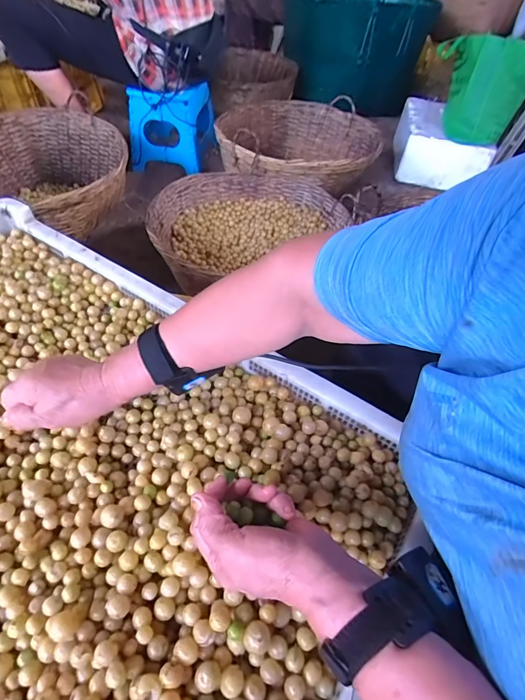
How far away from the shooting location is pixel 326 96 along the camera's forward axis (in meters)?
1.78

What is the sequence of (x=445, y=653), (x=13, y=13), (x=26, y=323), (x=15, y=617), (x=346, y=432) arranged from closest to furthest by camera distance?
(x=445, y=653) < (x=15, y=617) < (x=346, y=432) < (x=26, y=323) < (x=13, y=13)

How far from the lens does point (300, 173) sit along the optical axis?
3.576 ft

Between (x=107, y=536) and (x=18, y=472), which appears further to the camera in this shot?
(x=18, y=472)

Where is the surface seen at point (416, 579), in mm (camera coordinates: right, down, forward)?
(114, 169, 283)

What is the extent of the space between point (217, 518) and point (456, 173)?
1508 mm

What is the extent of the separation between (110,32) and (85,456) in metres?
1.23

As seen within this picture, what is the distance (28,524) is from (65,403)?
125 mm

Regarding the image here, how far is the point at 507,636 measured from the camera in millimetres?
217

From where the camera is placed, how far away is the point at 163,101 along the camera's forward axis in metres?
1.17

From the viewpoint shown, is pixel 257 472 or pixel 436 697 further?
pixel 257 472

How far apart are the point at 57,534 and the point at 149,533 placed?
9.7cm

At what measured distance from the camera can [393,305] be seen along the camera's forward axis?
0.27 metres

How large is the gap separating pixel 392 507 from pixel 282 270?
0.27m

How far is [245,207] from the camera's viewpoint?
1138 millimetres

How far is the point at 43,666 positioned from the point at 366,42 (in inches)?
74.28

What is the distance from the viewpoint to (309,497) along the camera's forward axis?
39.8cm

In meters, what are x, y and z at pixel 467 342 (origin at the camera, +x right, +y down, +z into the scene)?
(0.124, -0.004, 0.235)

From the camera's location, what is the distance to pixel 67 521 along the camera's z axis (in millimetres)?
385

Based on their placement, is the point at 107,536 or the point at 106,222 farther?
the point at 106,222

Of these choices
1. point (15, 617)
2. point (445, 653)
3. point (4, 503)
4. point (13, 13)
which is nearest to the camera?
point (445, 653)

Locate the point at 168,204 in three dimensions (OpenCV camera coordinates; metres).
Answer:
(-0.246, -0.383, 1.034)

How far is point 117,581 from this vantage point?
34.1cm
